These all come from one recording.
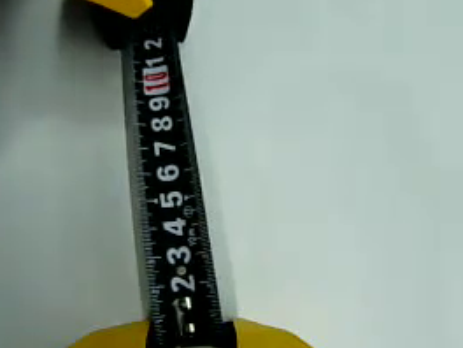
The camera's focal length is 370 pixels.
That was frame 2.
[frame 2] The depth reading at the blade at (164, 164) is 126 mm.
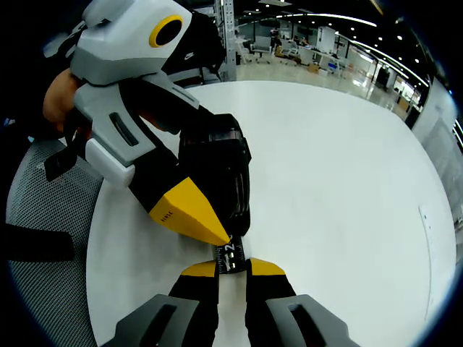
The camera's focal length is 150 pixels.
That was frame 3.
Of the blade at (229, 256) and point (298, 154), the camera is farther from point (298, 154).
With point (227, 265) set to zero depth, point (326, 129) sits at 111 mm.
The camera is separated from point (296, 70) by 2464 mm.
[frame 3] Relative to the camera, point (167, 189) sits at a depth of 73 mm.
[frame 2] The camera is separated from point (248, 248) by 139 mm.
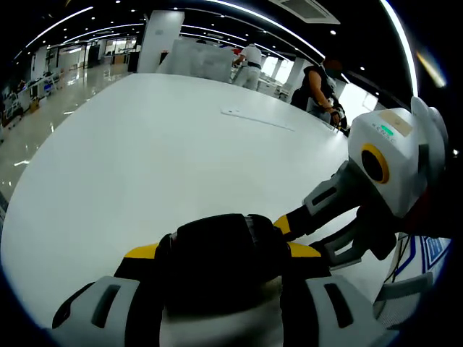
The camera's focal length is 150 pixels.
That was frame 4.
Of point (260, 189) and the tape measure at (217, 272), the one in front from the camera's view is the tape measure at (217, 272).
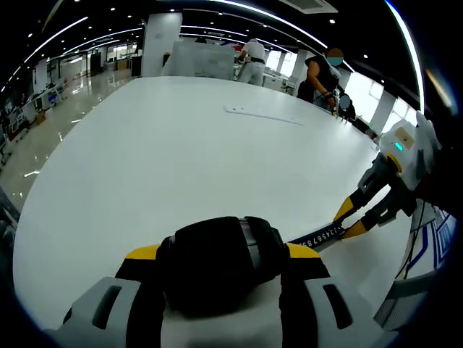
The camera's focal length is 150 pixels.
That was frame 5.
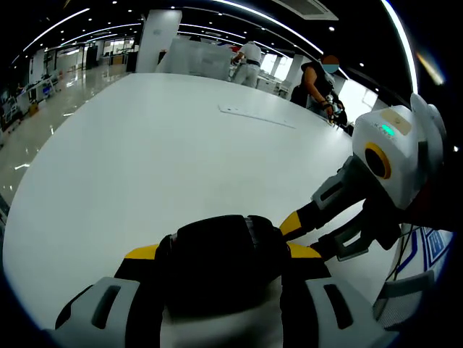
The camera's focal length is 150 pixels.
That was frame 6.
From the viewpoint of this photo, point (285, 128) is 491 mm away.
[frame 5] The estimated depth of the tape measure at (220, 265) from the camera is 65 mm.
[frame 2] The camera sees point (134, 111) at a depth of 132 mm.
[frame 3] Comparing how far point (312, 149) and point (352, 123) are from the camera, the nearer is point (312, 149).
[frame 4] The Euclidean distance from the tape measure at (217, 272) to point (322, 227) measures 226 mm.
